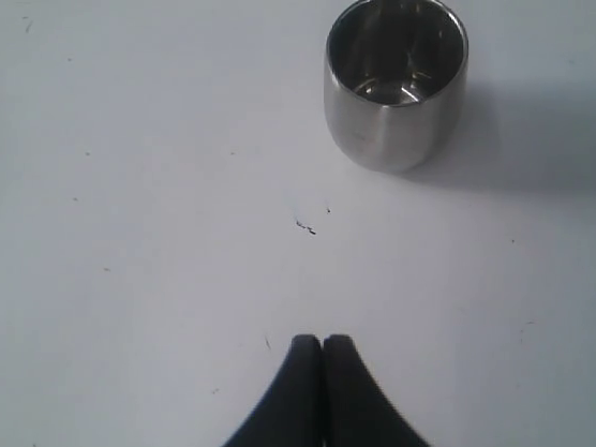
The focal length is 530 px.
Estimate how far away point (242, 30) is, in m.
0.373
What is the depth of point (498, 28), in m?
0.352
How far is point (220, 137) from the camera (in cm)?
33.9
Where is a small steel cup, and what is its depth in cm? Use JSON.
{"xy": [397, 53], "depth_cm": 29.8}
